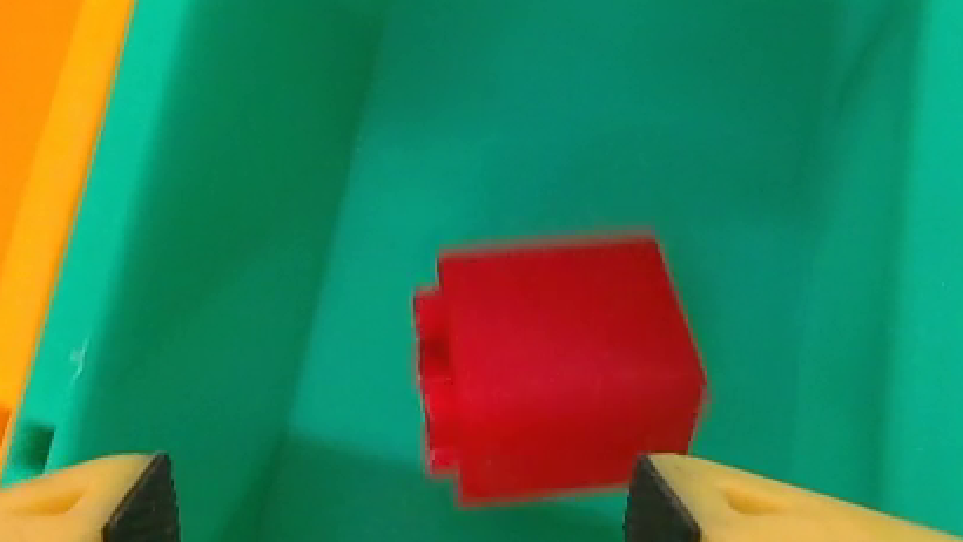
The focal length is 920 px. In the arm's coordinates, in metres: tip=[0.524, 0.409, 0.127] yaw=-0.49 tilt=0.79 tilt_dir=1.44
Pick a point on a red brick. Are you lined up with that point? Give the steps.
Red brick: at (557, 362)
Where the gripper would land if lowered straight down: (517, 467)
Gap right in the picture: about 0.008 m
Gap up in the picture: about 0.015 m
Picture right, in the arm's axes = (cos(yaw), sin(yaw)) = (cos(-0.49), sin(-0.49)) = (0.882, -0.471)
Picture up, in the arm's axes = (-sin(yaw), cos(yaw)) = (0.471, 0.882)
Move = gap right * picture right + gap up * picture up = 0.008 * (0.882, -0.471) + 0.015 * (0.471, 0.882) = (0.014, 0.009) m
Goal = tip + move = (0.524, 0.409) + (0.014, 0.009) = (0.538, 0.418) m
Distance to move = sqrt(0.014^2 + 0.009^2) = 0.017 m
Lined up (within 0.02 m)? 0.017 < 0.02, so yes
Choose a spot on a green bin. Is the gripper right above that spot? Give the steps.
Green bin: at (250, 207)
Where the gripper would land if lowered straight down: (517, 467)
Gap right in the picture: about -0.047 m
Gap up in the picture: about 0.044 m
Picture right, in the arm's axes = (cos(yaw), sin(yaw)) = (cos(-0.49), sin(-0.49)) = (0.882, -0.471)
Picture up, in the arm's axes = (-sin(yaw), cos(yaw)) = (0.471, 0.882)
Move = gap right * picture right + gap up * picture up = -0.047 * (0.882, -0.471) + 0.044 * (0.471, 0.882) = (-0.021, 0.061) m
Goal = tip + move = (0.524, 0.409) + (-0.021, 0.061) = (0.503, 0.470) m
Distance to move = sqrt((-0.021)^2 + 0.061^2) = 0.065 m
Lined up (within 0.02 m)? 0.065 >= 0.02, so no
